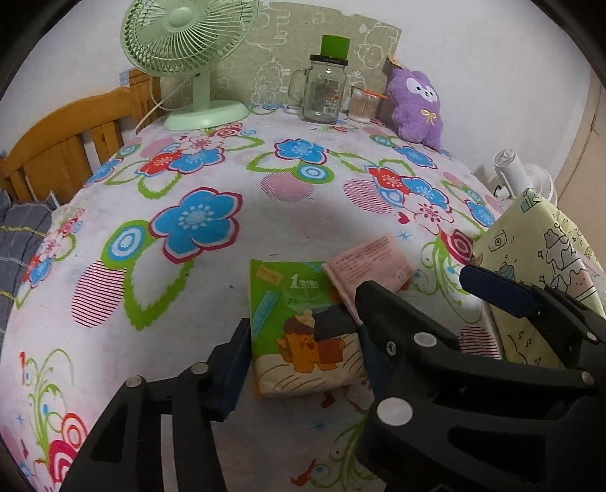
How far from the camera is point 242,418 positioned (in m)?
0.10

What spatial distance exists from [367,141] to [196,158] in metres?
0.28

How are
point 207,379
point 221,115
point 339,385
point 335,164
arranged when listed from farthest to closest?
point 221,115
point 335,164
point 339,385
point 207,379

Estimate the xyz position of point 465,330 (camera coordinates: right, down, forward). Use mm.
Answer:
(122, 50, 143)

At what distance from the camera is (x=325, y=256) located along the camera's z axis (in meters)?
0.17

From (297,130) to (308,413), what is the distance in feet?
1.26

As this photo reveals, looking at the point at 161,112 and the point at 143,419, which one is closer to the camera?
the point at 143,419

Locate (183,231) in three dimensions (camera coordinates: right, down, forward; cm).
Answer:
(-9.8, -2.6, 16.8)

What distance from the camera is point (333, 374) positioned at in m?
0.09

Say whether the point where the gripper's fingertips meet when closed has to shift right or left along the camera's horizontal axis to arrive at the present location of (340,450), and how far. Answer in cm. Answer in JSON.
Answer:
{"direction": "right", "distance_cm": 1.8}

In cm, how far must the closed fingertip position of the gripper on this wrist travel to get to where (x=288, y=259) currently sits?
5.2

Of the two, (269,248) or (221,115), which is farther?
(221,115)

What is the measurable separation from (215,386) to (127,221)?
0.614 ft

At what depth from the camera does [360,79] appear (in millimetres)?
423

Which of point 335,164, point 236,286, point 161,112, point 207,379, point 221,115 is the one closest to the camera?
point 207,379

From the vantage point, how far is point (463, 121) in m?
0.49

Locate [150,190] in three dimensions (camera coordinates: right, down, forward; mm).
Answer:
(-165, -79, 200)

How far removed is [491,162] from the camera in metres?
0.60

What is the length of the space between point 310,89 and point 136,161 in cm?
31.5

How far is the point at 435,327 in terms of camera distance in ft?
0.21

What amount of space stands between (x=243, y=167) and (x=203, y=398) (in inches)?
9.43

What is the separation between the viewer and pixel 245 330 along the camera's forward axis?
101 mm

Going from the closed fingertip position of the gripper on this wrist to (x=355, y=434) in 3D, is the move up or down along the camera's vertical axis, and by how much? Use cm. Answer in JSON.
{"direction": "down", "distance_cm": 5.4}

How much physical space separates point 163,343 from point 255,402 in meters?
0.06

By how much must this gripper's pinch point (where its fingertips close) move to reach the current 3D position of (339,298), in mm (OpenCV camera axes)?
(17, -18, -14)

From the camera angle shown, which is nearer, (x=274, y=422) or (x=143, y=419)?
(x=143, y=419)

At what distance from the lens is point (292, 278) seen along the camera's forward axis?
119 millimetres
